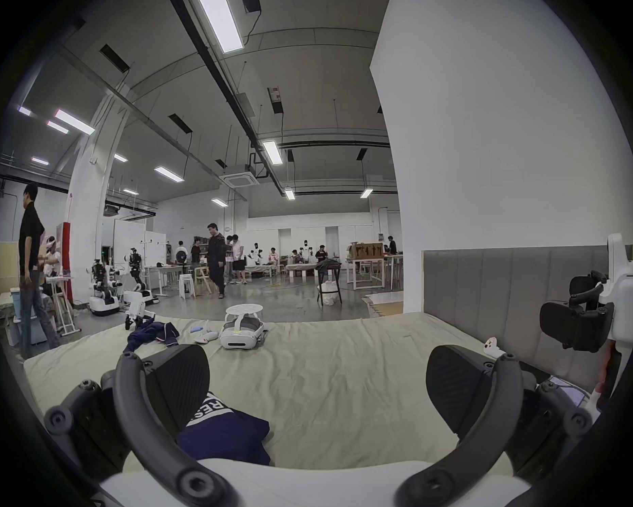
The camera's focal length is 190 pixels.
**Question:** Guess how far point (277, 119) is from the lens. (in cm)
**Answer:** I'd estimate 514.6 cm.

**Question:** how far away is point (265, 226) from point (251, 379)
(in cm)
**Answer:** Just about 743.3 cm.

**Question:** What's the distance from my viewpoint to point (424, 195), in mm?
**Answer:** I'd say 1137 mm.

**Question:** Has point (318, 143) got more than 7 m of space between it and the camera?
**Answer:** No

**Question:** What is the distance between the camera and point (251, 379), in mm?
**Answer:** It's roughly 502 mm from the lens.

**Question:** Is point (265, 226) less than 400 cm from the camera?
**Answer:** No

